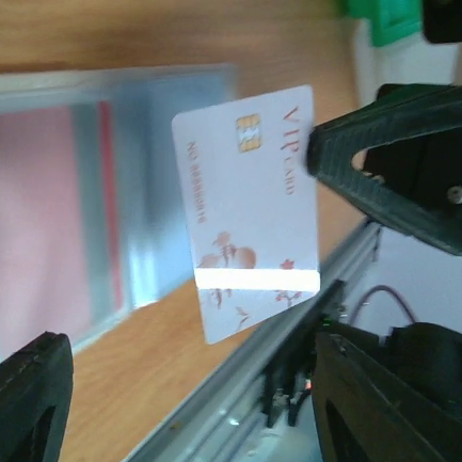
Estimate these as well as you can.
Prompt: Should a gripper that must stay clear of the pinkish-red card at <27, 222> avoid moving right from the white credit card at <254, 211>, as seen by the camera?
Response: no

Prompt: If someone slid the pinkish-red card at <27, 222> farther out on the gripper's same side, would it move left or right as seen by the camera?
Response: left

